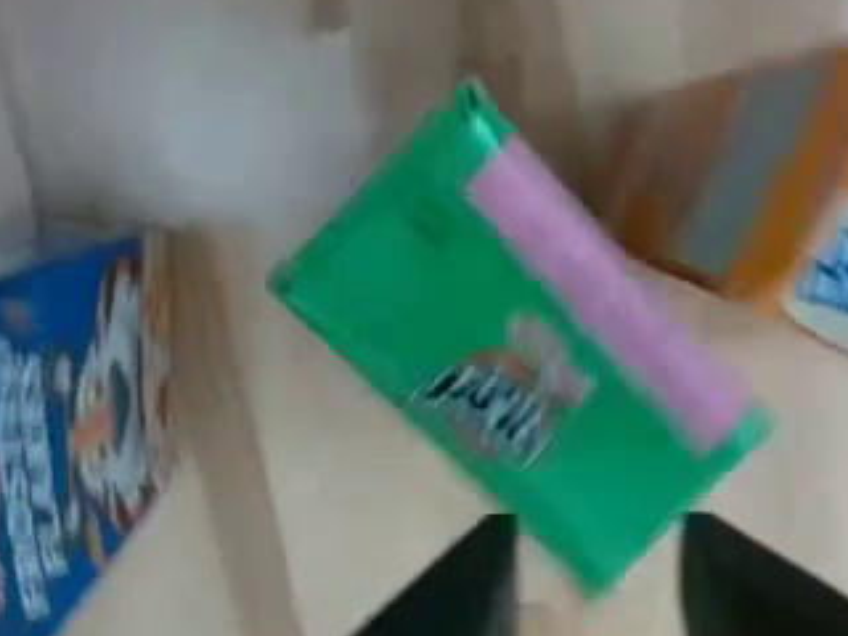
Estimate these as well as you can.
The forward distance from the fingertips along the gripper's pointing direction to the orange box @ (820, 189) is 3.8 cm.
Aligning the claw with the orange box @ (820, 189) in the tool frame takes 3.2 cm right and 4.2 cm up.
